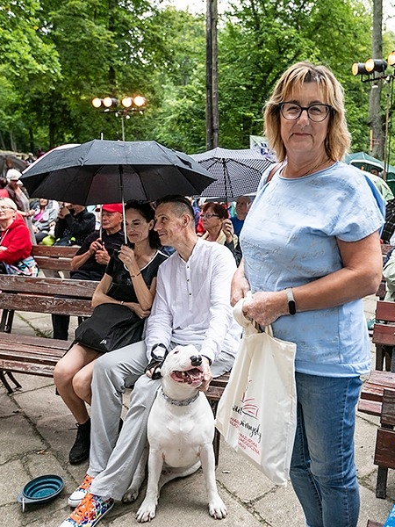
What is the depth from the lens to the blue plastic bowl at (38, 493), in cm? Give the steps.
Edges: (18, 501), (63, 479)
Real span across the view ≈ 29.0 cm
Span in pixels = √((63 − 18)² + (501 − 479)²) = 50 px
Focal length ≈ 460 px
Depth = focal length × real span ÷ span in pixels = 460 × 29.0 ÷ 50 = 266.8 cm
